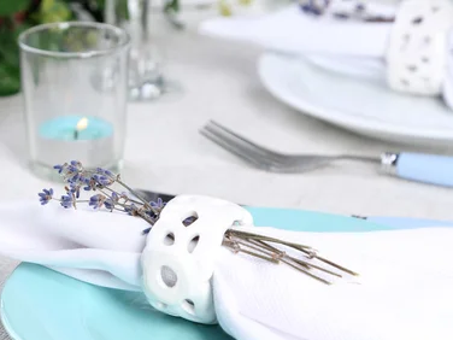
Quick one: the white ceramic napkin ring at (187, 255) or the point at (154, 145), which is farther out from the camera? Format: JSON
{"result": "point at (154, 145)"}
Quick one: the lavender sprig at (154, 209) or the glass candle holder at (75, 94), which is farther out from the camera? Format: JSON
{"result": "glass candle holder"}
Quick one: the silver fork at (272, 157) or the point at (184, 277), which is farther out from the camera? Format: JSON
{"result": "silver fork at (272, 157)"}
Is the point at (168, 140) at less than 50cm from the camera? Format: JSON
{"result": false}
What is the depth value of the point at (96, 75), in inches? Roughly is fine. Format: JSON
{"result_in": 37}
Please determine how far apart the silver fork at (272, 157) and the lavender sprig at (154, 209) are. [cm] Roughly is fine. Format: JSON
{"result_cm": 23}
